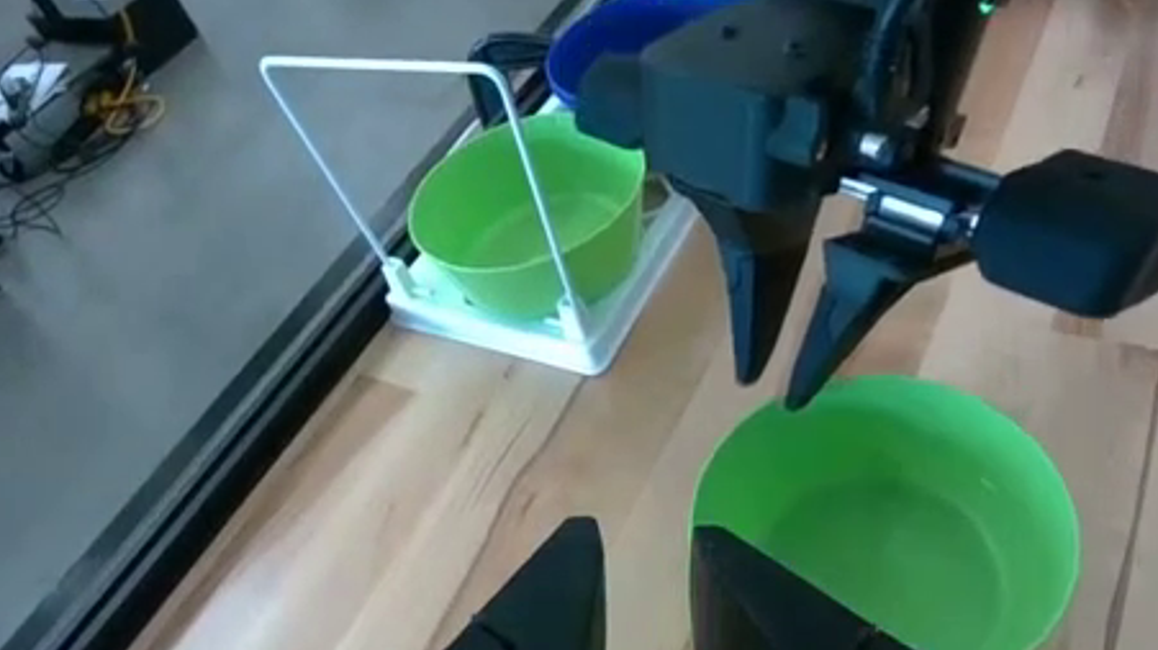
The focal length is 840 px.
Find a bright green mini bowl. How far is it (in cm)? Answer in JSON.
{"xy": [887, 486], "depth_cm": 31.8}
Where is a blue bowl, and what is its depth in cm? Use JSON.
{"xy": [635, 19], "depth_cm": 48.4}
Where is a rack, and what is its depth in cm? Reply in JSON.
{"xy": [573, 340], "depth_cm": 39.1}
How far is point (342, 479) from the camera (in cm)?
39.7
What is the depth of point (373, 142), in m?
2.280
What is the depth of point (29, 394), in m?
1.971
